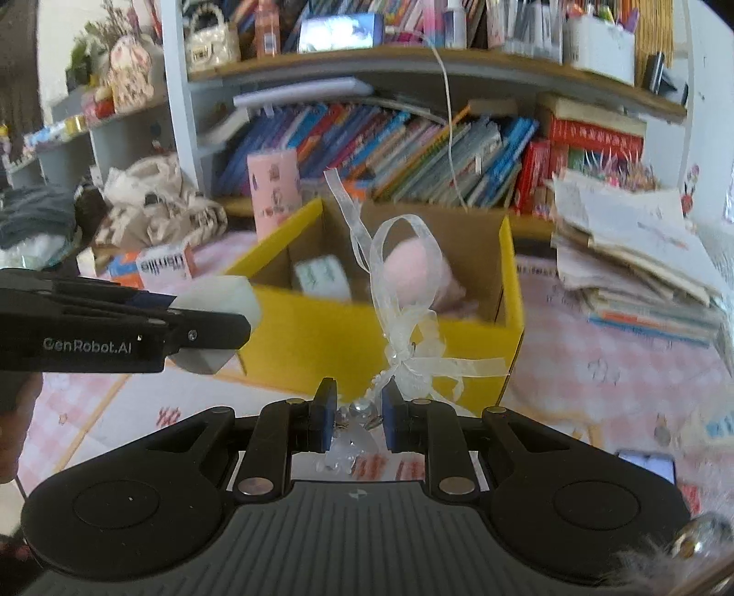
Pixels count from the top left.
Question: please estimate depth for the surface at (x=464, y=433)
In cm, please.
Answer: 8.2 cm

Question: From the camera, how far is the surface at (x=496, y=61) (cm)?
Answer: 38.7 cm

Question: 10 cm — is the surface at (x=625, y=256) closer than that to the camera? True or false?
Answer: False

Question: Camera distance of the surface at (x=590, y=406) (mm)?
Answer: 278 mm

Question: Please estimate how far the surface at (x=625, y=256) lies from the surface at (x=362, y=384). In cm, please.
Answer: 33.3 cm

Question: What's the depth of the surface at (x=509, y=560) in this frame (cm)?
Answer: 3.6 cm

